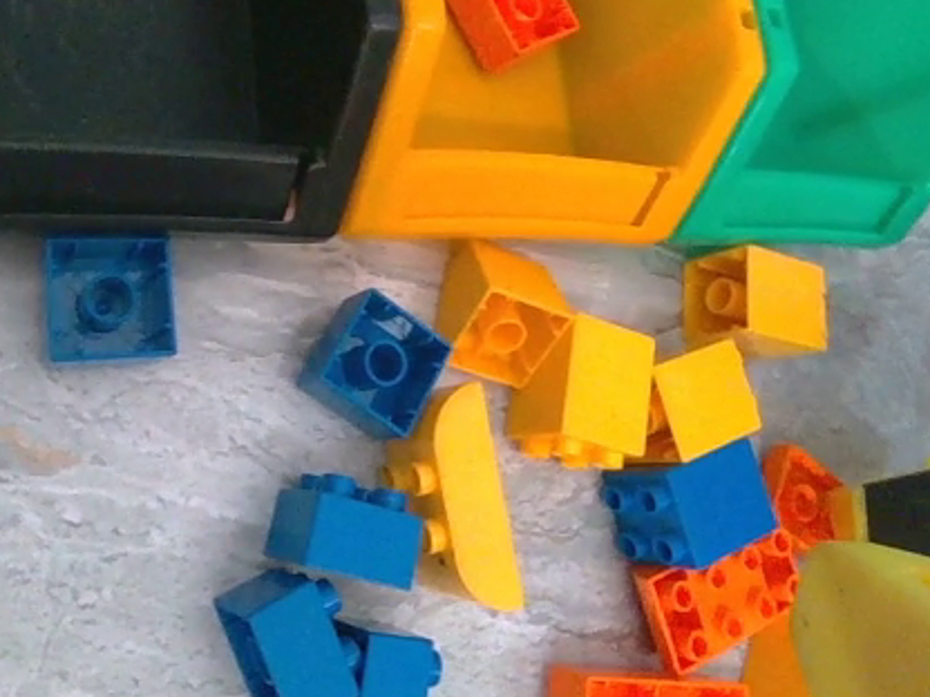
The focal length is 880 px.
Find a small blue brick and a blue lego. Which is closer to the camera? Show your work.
Small blue brick: pixel (336, 528), depth ≈ 22.6 cm
Blue lego: pixel (374, 363), depth ≈ 26.0 cm
Comparison: 22.6 < 26.0
Closer: small blue brick
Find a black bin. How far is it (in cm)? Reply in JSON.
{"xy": [117, 14], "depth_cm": 26.1}
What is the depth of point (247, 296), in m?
0.26
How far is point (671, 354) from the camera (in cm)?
32.4
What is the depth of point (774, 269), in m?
0.31
